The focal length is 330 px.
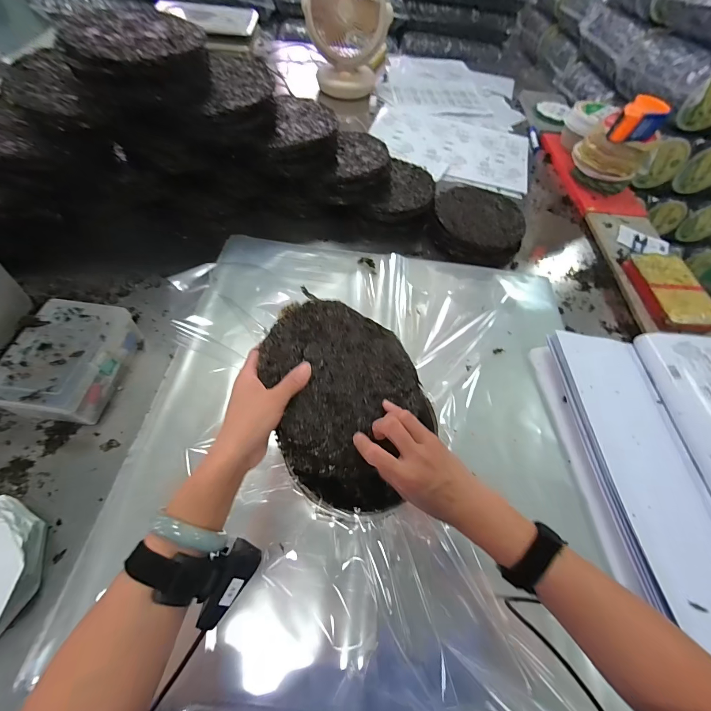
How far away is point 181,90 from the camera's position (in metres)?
0.529

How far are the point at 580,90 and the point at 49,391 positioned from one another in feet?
6.689

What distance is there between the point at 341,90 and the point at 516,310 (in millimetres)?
993

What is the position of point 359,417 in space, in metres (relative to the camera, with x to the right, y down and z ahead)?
(0.004, 0.074, 0.394)

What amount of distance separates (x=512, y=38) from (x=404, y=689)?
2972mm

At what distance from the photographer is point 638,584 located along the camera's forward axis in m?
0.436

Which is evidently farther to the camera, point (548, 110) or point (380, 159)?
point (548, 110)

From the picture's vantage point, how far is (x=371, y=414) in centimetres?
40.1

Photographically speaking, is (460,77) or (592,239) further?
(460,77)

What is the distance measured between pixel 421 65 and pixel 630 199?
99.5cm

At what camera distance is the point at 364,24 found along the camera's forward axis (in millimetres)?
1016

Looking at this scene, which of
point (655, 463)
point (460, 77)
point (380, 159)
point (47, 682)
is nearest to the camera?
point (47, 682)

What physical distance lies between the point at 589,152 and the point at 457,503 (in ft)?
3.266

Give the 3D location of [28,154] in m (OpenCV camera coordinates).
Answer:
(-0.542, -0.333, 0.553)

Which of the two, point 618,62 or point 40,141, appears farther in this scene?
point 618,62

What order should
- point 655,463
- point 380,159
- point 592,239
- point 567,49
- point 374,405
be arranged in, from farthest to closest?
point 567,49
point 592,239
point 380,159
point 655,463
point 374,405

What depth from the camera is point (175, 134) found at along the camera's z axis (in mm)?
560

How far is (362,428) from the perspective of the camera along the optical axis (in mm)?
390

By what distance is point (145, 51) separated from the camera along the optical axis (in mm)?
500

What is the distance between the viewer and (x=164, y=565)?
269mm

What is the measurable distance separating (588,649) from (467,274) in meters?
0.618

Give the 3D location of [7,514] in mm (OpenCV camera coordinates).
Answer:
(-421, 193, 403)

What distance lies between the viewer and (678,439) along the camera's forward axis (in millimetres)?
558
